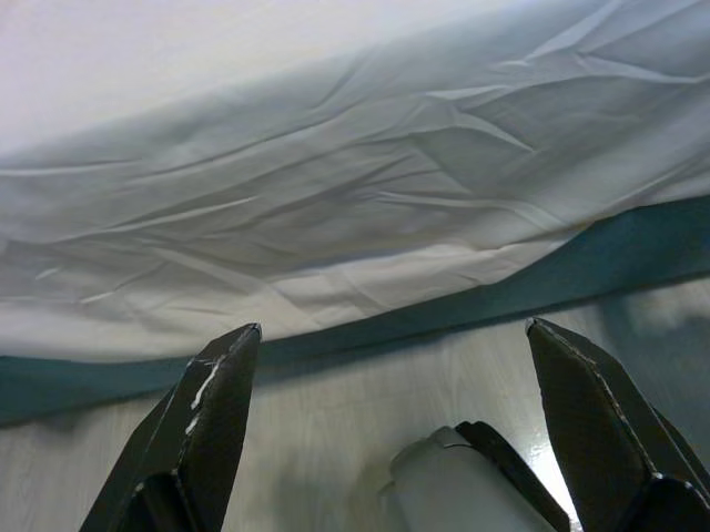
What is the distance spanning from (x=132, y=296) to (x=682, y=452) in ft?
1.034

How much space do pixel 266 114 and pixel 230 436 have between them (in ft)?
0.544

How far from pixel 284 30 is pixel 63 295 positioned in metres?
0.228

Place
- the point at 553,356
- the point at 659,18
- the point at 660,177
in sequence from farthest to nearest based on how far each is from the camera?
the point at 660,177 → the point at 659,18 → the point at 553,356

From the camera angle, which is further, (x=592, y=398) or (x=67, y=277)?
(x=67, y=277)

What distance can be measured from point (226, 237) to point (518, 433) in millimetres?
403

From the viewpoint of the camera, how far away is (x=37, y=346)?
0.333 metres

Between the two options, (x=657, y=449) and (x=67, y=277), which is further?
(x=67, y=277)

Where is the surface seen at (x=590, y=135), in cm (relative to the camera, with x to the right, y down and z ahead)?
(12.2, -6.8, 23.3)

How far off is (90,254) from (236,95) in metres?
0.146

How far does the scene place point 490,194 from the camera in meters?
0.264

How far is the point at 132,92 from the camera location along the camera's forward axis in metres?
0.205

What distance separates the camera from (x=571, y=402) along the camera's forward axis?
3.46 inches

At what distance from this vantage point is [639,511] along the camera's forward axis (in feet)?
0.225

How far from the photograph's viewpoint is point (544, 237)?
0.296 metres

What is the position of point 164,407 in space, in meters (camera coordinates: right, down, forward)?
(-0.032, 0.024, 0.076)

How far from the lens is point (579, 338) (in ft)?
0.310

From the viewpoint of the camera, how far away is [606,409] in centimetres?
7.6

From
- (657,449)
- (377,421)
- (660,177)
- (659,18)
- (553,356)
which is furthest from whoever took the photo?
(377,421)

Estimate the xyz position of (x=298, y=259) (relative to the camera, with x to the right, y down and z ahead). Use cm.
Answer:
(-3.8, -0.4, 29.8)

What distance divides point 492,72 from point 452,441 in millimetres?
197

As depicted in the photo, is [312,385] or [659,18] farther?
[312,385]

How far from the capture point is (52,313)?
30.7cm
